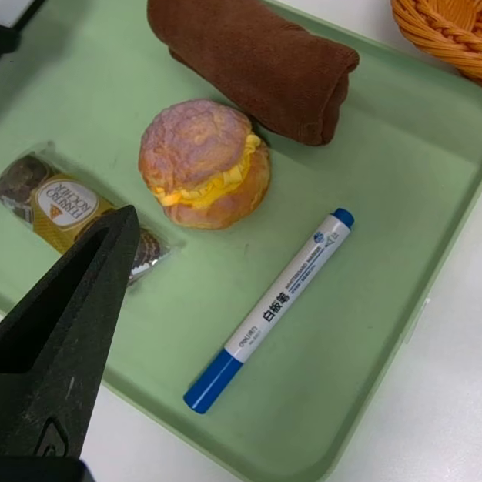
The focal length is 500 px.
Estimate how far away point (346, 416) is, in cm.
28.5
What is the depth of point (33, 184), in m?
0.307
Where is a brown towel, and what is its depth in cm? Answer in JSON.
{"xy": [279, 68], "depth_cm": 26.8}
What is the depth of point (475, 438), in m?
0.275
